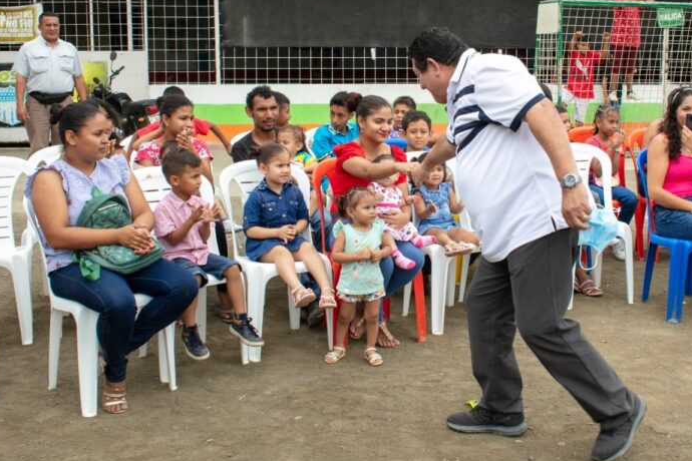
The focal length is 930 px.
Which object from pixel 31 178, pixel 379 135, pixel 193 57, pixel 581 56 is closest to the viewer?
pixel 31 178

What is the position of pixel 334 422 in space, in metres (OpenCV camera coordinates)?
(-0.05, 0.85, 4.12)

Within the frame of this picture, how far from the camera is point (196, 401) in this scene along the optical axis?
4.41m

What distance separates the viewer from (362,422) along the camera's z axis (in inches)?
162

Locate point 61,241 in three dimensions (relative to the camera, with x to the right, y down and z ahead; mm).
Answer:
(-1275, 47, 4198)

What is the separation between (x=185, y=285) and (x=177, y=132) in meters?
1.76

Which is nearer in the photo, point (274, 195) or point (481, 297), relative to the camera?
point (481, 297)

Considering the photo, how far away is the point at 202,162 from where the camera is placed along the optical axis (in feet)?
18.2

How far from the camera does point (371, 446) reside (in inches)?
152

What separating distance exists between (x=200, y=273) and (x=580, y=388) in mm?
2074

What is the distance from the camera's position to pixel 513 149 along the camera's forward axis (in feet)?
11.6

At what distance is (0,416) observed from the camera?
4228mm

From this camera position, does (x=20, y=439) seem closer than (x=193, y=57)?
Yes

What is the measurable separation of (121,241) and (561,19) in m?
6.28

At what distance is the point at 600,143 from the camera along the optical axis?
723cm

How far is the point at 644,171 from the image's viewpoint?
6.56 metres

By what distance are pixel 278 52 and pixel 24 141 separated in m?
4.06

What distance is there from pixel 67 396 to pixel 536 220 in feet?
7.94

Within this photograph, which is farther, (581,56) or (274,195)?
(581,56)

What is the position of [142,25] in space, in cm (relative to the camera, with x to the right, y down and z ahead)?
(-302, -305, 1389)

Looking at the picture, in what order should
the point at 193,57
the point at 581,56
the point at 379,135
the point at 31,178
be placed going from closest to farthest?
the point at 31,178 → the point at 379,135 → the point at 581,56 → the point at 193,57

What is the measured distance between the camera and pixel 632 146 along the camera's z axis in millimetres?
7423

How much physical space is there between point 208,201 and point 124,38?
960 centimetres
